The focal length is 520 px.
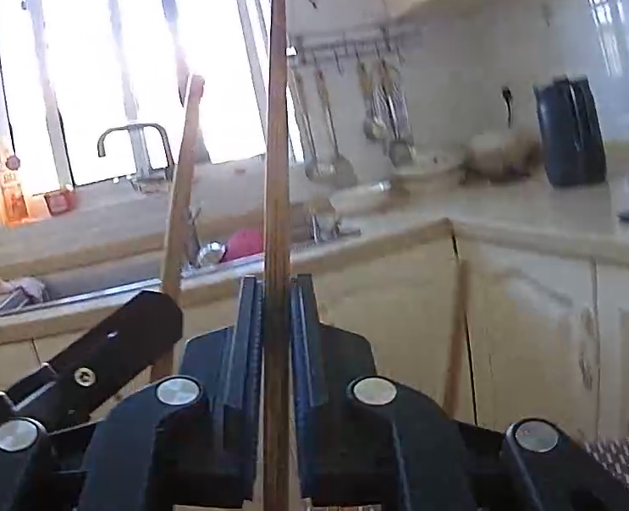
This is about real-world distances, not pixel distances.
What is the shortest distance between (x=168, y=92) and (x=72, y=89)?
0.31 meters

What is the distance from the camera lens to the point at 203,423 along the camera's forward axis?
7.9 centimetres

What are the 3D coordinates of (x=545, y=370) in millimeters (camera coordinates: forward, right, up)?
(869, 417, -223)

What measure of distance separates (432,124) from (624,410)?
1.17 metres

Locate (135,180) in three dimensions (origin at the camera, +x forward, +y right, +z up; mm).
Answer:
(1432, -517, 207)

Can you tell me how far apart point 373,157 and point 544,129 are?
0.65 meters

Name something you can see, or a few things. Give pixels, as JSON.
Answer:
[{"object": "sink", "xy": [104, 281]}]

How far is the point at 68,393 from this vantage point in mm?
108

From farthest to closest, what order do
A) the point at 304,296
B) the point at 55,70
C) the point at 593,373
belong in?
the point at 55,70
the point at 593,373
the point at 304,296

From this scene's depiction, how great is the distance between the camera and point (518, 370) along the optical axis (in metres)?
0.95

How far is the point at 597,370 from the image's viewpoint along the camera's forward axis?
730 mm

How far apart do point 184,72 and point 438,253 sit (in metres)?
0.96

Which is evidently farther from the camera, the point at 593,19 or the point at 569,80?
the point at 593,19

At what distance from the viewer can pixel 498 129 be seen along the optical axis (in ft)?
5.43

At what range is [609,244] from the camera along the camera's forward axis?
2.120ft

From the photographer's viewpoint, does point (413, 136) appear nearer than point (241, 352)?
No

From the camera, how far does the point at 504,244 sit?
35.27 inches

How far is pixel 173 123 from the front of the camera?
151.2 centimetres
